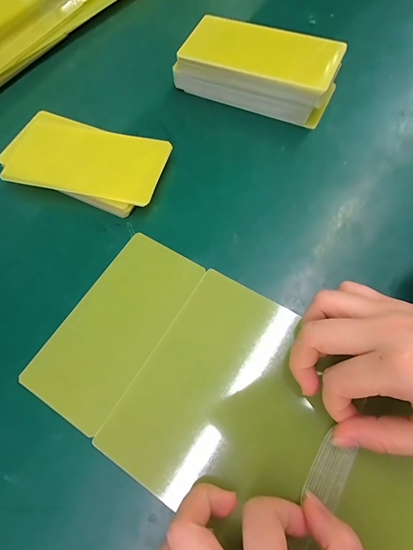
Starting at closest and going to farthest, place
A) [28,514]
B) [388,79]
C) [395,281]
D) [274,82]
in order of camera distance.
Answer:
[28,514], [395,281], [274,82], [388,79]

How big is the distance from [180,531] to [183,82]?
355 millimetres

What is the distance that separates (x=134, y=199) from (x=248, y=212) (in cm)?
9.4

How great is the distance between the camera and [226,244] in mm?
254

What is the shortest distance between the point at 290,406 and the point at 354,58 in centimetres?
35.7

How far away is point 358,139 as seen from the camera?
28.6cm

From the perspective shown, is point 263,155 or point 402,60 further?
point 402,60

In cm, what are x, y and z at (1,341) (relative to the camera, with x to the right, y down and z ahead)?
(-15.0, 4.9, 23.1)

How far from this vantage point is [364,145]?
284 millimetres

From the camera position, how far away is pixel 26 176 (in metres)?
0.269

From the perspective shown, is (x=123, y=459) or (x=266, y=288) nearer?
(x=123, y=459)

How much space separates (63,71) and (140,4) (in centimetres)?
14.5

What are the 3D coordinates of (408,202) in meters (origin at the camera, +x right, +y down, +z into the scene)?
(0.167, -0.059, 0.258)

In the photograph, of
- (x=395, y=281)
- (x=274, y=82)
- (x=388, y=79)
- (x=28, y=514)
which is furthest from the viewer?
(x=388, y=79)

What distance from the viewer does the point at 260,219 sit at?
0.259 metres

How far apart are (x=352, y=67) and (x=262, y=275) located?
0.259 meters

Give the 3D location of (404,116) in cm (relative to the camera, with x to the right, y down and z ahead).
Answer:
(18.3, -14.7, 29.0)

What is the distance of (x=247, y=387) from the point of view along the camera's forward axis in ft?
0.717

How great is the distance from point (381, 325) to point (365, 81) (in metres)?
0.279

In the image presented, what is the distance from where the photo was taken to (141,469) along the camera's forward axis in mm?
190

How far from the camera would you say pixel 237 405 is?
0.216 meters

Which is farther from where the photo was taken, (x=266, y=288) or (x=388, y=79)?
(x=388, y=79)

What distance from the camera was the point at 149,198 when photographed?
0.256 m
